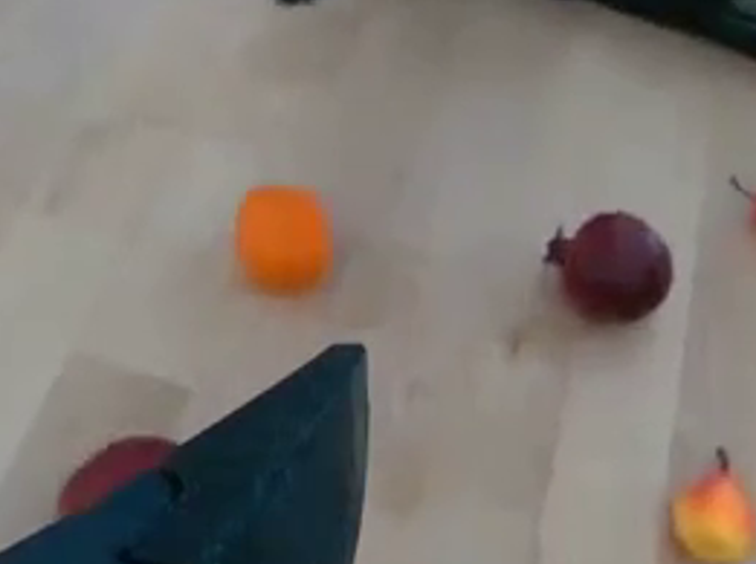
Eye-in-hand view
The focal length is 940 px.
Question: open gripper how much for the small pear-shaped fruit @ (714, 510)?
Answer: Width-wise, the small pear-shaped fruit @ (714, 510) comes in at 2.9 cm.

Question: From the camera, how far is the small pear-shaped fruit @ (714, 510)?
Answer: The depth of the small pear-shaped fruit @ (714, 510) is 34.9 cm.

